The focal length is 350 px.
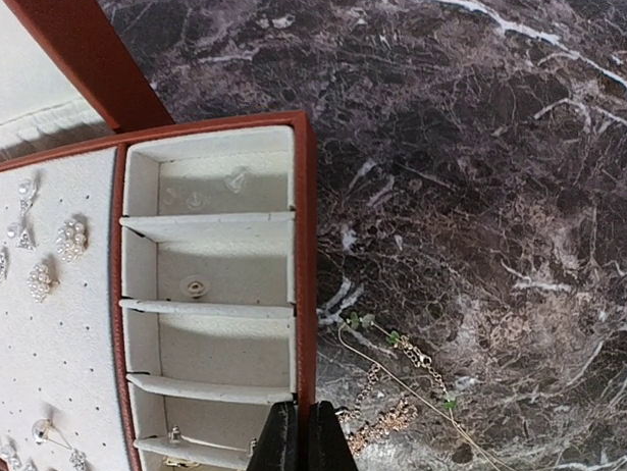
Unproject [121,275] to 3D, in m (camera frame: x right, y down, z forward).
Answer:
(-0.057, 0.012, 0.094)

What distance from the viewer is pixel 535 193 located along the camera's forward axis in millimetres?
200

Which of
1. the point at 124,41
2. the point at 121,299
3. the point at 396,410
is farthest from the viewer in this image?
the point at 124,41

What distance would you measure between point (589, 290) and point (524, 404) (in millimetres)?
91

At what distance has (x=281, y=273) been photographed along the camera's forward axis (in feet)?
0.33

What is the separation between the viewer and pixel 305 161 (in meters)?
0.09

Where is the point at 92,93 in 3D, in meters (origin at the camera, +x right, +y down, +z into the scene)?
(-0.068, -0.044, 0.087)

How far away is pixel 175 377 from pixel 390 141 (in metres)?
0.18

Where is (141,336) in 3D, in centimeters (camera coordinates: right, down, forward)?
(-5.4, 3.2, 9.7)

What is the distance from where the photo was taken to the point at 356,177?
8.30 inches

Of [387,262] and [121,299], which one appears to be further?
[387,262]

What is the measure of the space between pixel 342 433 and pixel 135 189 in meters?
0.09

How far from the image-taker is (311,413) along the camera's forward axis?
8.5 centimetres

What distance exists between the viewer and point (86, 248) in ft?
0.31

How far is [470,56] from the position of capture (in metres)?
0.21

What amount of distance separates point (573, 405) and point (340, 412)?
0.573 ft

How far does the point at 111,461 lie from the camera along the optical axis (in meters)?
0.09

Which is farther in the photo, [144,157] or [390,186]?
[390,186]

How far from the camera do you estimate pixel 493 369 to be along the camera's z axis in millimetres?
194

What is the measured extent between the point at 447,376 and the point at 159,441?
17.1cm

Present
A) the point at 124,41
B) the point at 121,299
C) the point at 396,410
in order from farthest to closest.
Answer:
the point at 124,41, the point at 396,410, the point at 121,299

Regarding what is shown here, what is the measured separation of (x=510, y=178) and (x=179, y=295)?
0.20m

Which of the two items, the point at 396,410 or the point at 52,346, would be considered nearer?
the point at 52,346
